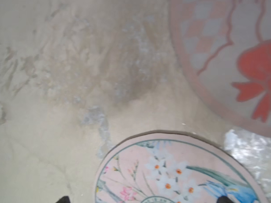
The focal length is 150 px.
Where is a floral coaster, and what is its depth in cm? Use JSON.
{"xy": [175, 197], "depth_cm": 14.9}
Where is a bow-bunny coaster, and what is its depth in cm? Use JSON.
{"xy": [268, 58], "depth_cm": 10.1}
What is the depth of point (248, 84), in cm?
10.8
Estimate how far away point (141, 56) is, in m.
0.126
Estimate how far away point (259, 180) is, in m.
0.122
